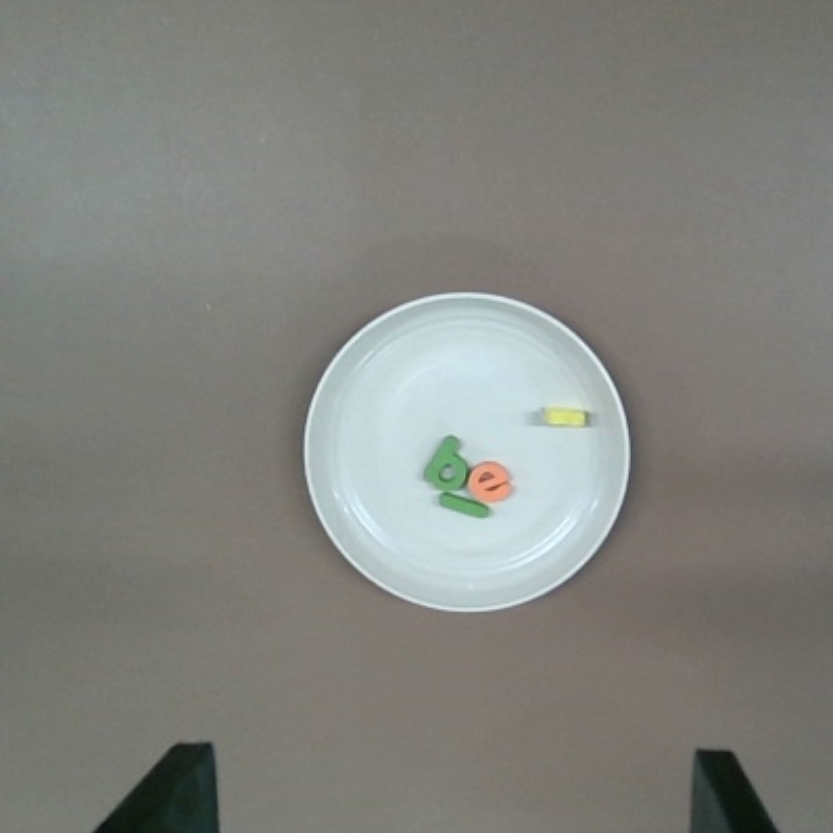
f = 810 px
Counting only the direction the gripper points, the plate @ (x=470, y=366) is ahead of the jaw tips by 13.6in.
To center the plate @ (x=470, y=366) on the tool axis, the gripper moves 0.5in left and 3.4in up.
